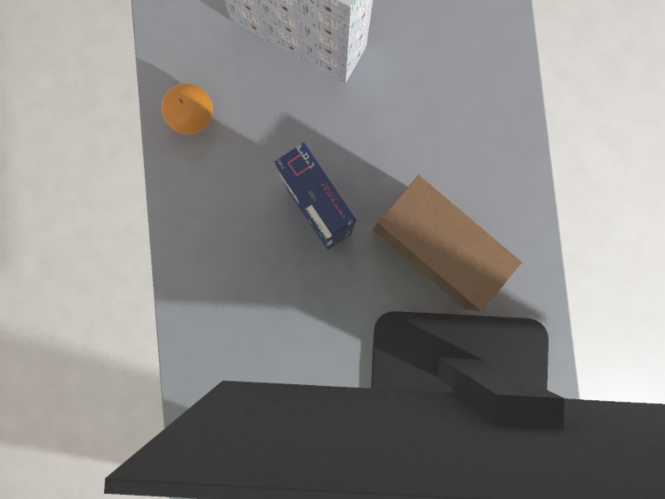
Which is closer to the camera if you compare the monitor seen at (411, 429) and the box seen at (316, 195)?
monitor
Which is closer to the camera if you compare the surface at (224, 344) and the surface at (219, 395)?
surface at (219, 395)
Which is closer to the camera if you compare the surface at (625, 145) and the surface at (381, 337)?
surface at (381, 337)
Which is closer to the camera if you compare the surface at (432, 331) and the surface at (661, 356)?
surface at (432, 331)
